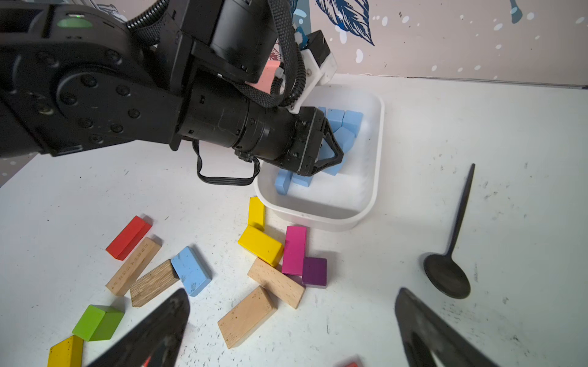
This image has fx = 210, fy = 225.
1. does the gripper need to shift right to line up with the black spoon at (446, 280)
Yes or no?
Yes.
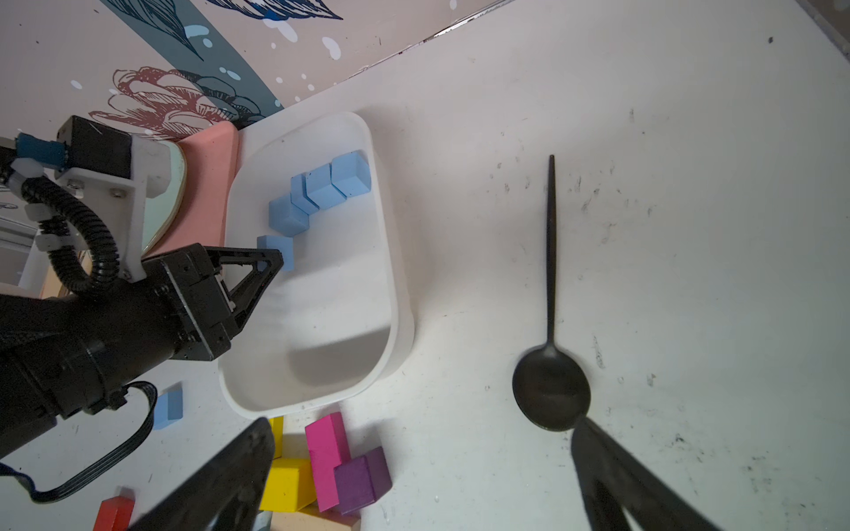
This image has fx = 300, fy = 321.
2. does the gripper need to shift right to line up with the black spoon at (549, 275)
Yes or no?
Yes.
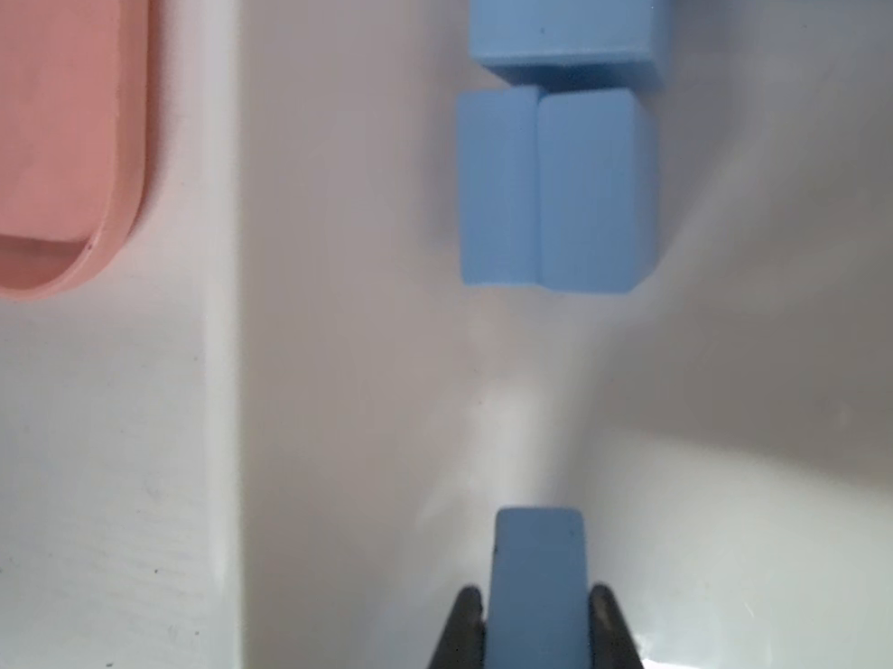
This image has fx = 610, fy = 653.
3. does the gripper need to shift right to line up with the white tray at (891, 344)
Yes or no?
Yes.
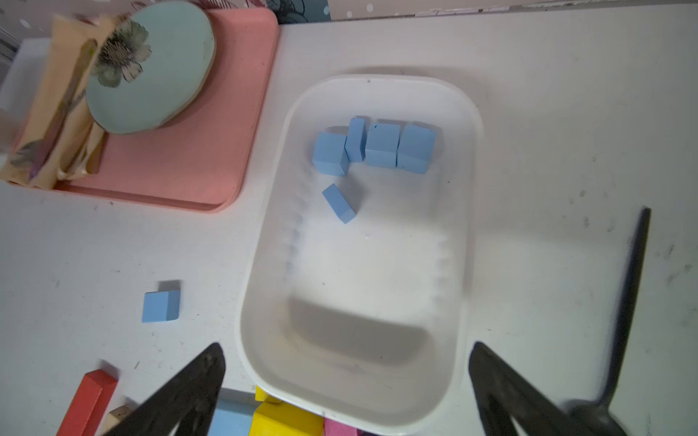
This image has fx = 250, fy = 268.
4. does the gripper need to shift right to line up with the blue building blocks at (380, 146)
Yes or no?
Yes.
